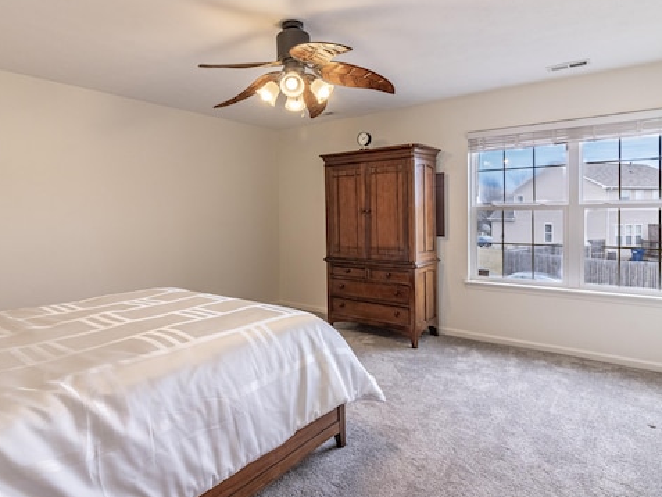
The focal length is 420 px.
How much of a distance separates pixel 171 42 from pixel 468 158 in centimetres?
288

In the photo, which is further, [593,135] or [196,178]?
[196,178]

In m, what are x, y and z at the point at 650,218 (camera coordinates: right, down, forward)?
(2.61, -0.25, 3.45)

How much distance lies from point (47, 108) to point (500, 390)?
4.22m

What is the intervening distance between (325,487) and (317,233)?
143 inches

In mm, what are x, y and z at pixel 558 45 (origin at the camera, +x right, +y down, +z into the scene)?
(1578, -1414, 2872)

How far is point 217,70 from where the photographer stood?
3.23m

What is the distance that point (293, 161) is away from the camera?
17.9ft

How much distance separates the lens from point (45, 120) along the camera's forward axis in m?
3.41

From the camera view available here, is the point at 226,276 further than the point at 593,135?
Yes

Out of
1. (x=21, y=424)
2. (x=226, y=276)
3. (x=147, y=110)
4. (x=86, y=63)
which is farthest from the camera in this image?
(x=226, y=276)

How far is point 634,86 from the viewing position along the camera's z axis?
10.9 feet

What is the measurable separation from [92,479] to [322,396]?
41.3 inches

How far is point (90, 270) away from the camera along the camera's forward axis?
3.77 m

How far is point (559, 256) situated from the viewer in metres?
3.84

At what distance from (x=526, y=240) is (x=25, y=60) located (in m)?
4.45

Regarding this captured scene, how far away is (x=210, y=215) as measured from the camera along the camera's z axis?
15.8ft

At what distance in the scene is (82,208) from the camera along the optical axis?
145 inches

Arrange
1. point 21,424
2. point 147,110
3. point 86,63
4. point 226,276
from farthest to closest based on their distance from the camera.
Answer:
point 226,276 > point 147,110 > point 86,63 > point 21,424

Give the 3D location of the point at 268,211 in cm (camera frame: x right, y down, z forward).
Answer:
(-84, -50, 555)

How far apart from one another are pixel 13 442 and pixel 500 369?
3217 mm

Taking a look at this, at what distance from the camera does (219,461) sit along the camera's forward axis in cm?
157

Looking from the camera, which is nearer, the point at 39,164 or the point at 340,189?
the point at 39,164
